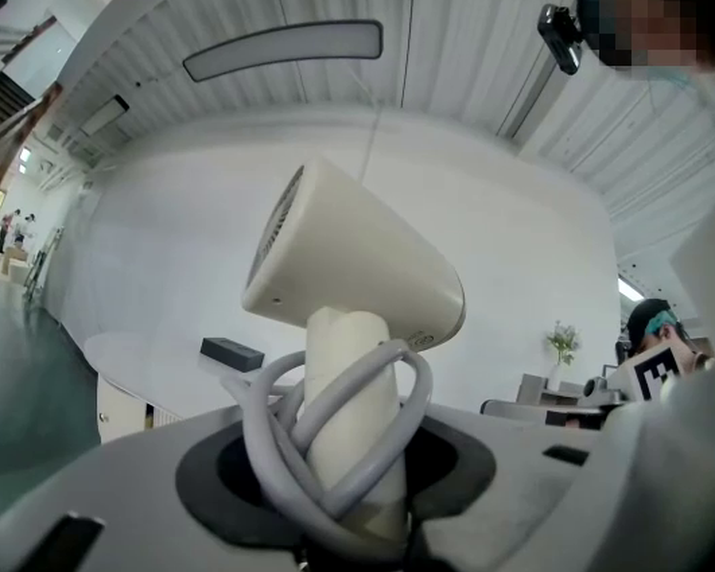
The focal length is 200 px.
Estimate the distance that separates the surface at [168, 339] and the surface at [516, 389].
approximately 186.5 centimeters
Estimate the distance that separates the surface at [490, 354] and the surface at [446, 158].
approximately 114.1 centimeters
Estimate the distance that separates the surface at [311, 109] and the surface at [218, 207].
approximately 101.6 centimeters
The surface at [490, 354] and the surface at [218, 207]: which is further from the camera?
the surface at [218, 207]
